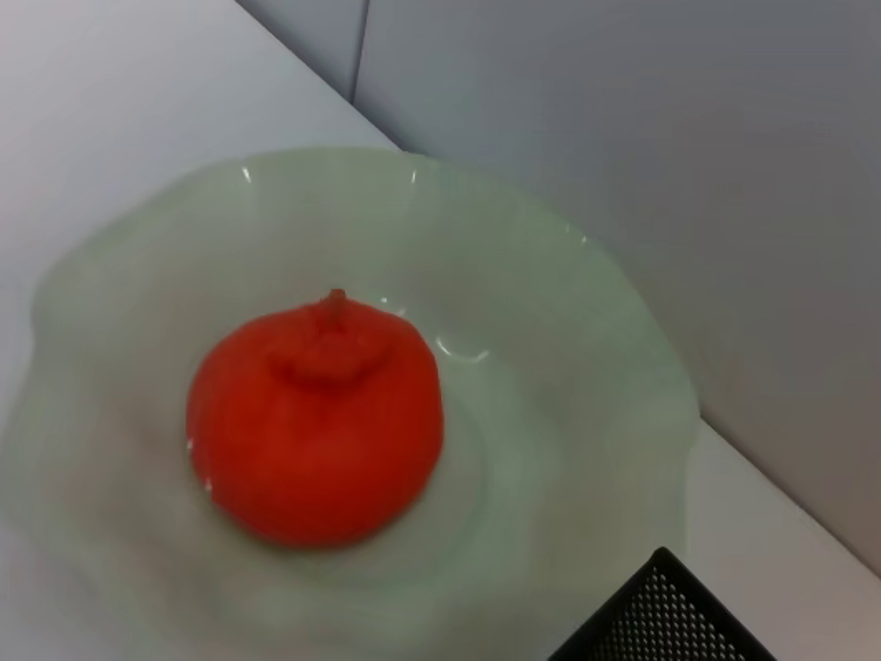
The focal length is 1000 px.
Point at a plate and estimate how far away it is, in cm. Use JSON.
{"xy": [596, 362], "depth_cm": 38.2}
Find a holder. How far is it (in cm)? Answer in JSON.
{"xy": [662, 620], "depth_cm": 24.5}
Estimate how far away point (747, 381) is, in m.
0.396
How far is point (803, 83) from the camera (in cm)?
32.2
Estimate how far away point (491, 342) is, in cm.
40.7
